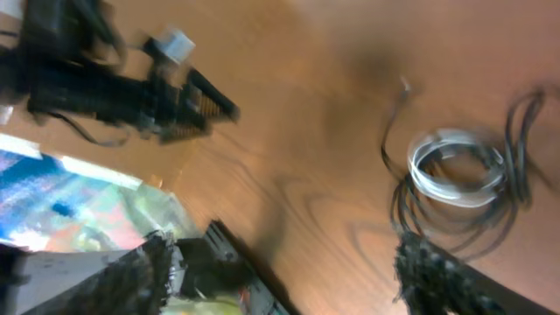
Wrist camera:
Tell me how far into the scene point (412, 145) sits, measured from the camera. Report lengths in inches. Around 17.0 in
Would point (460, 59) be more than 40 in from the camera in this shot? No
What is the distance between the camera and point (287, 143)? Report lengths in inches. Around 25.5 in
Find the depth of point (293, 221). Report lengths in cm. Around 54.6 cm
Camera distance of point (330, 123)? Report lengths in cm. Around 57.3 cm
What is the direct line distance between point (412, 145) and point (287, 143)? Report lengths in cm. Around 28.3 cm
